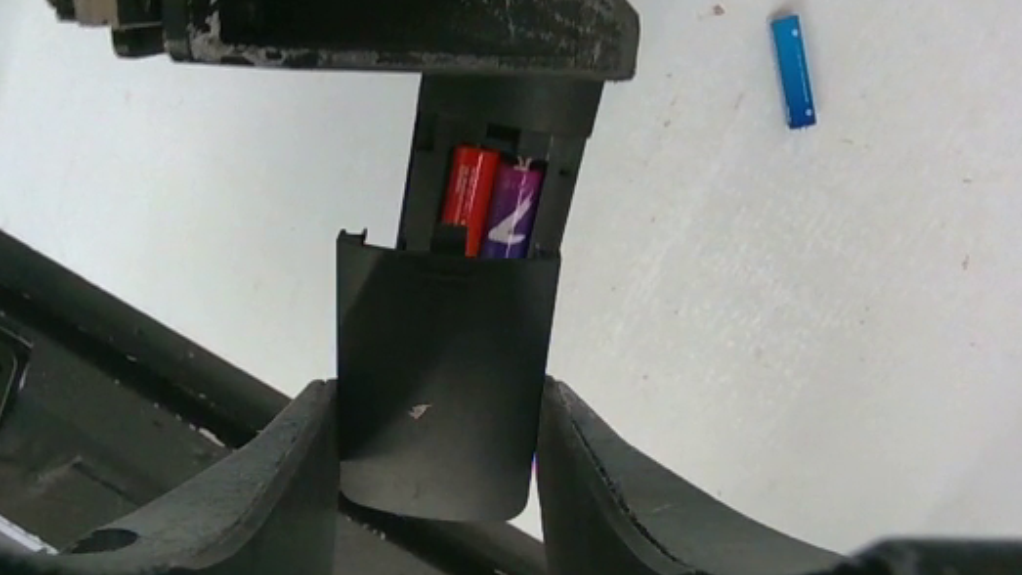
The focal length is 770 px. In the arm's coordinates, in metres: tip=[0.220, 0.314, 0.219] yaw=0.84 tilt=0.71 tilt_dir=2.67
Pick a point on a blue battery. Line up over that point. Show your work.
Blue battery: pixel (786, 30)
Spot straight below the gripper: (439, 396)
Error right in the image ≈ 0.094 m
Error up in the image ≈ 0.091 m
Image right, in the arm's axes = (cos(yaw), sin(yaw)) = (cos(0.84), sin(0.84)) = (0.667, 0.745)
Image up, in the arm's axes = (-sin(yaw), cos(yaw)) = (-0.745, 0.667)
Move = error right · image right + error up · image up = 0.094 · (0.667, 0.745) + 0.091 · (-0.745, 0.667) = (-0.005, 0.131) m
Goal = tip + move = (0.220, 0.314) + (-0.005, 0.131) = (0.215, 0.445) m
Length of the move = √((-0.005)² + 0.131²) = 0.131 m
Lined up already (within 0.02 m)? 0.131 ≥ 0.02, so no
